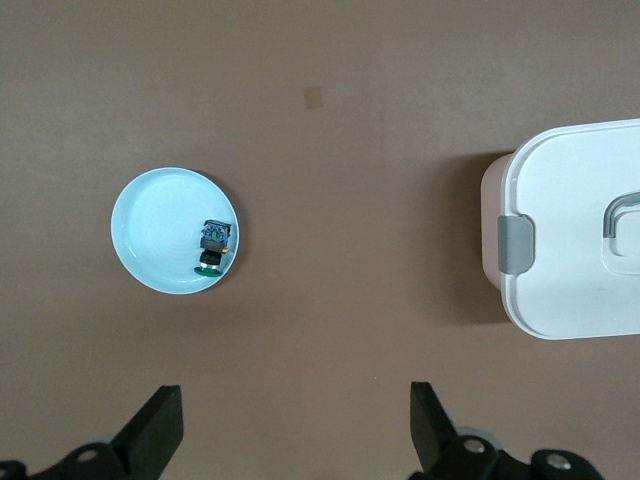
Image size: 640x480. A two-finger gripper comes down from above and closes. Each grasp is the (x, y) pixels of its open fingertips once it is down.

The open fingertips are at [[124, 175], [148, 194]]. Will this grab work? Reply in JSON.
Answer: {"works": true}

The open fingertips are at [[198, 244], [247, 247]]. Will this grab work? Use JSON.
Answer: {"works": true}

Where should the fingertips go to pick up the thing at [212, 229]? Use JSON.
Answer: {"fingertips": [[194, 239], [253, 234]]}

